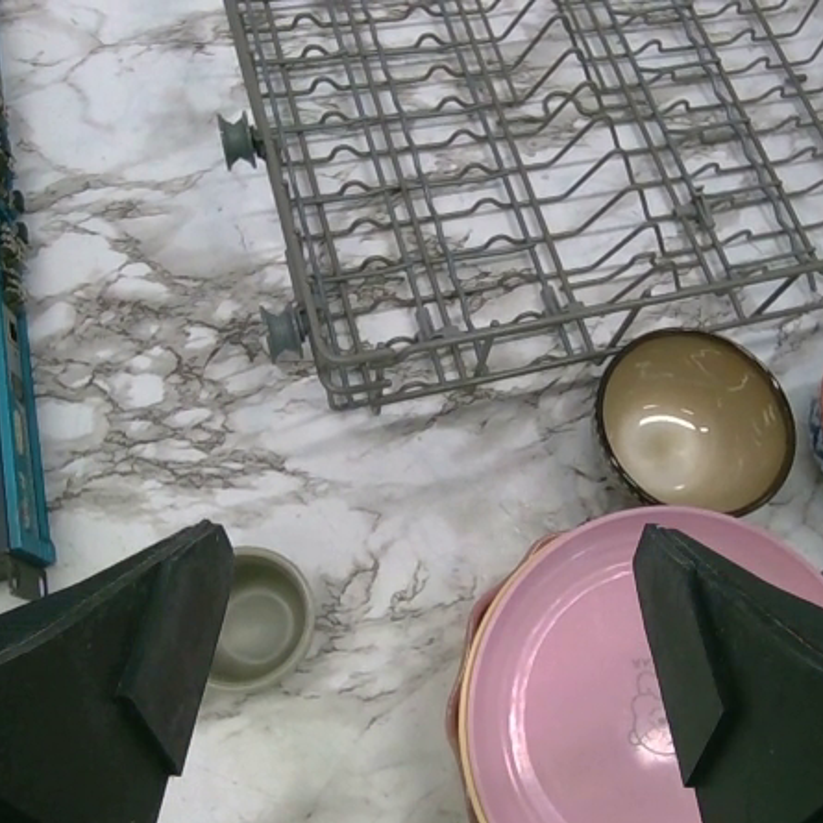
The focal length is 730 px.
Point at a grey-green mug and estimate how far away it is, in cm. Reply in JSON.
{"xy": [259, 614], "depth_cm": 38.1}
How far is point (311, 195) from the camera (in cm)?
47.4
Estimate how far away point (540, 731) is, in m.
0.339
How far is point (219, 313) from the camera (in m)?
0.440
